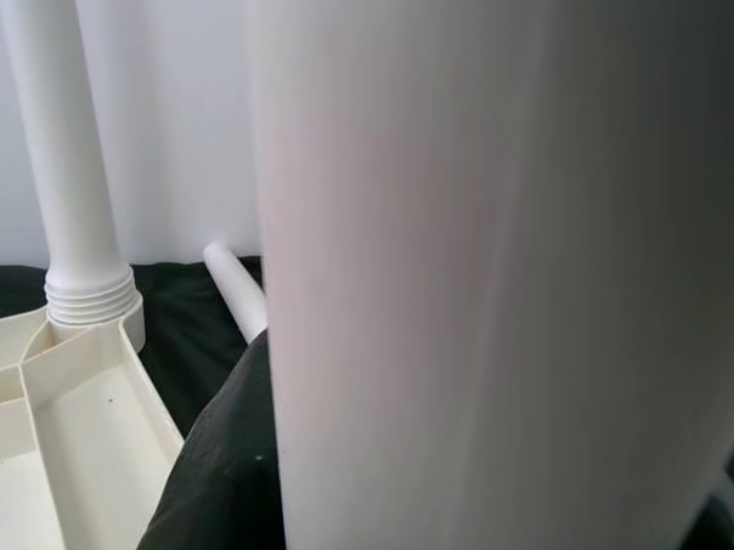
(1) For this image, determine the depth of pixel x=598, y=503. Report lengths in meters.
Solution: 0.063 m
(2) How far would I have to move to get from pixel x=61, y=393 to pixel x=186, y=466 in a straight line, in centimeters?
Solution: 37.6 cm
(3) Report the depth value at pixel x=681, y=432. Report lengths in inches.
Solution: 2.3 in
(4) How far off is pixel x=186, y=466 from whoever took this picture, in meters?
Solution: 0.067 m
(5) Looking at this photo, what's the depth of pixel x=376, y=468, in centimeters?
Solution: 6.4 cm
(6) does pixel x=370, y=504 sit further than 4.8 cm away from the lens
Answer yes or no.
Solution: yes
